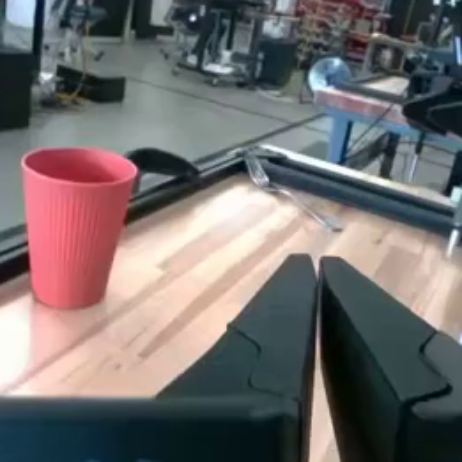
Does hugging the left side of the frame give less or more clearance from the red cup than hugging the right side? less
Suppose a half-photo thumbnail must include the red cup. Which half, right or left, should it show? left
